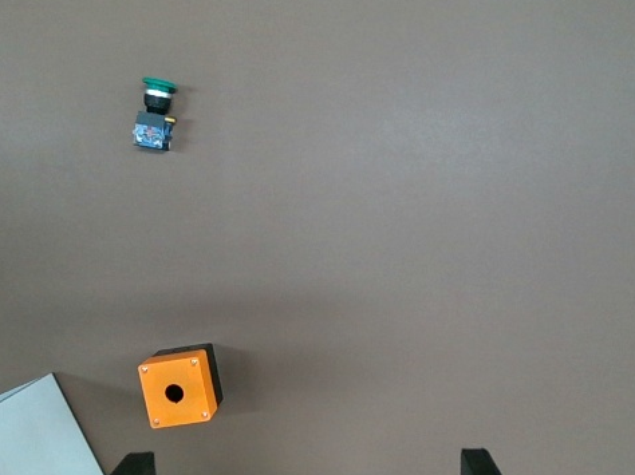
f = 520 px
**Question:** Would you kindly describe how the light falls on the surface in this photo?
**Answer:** The lighting is soft and somewhat dim, with a faint brighter patch toward the upper right and soft shadows beside the objects.

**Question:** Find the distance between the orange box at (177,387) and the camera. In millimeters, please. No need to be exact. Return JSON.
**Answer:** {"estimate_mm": 610}

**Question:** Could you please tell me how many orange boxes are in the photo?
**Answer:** One orange box.

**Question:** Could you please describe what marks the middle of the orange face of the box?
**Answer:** There is a round, dark hole in the middle of it.

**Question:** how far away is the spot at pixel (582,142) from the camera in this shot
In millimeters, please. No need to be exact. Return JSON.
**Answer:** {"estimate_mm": 607}

